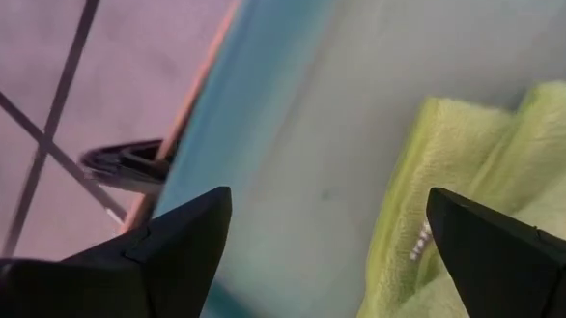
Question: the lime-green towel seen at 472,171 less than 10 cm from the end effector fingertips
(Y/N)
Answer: Y

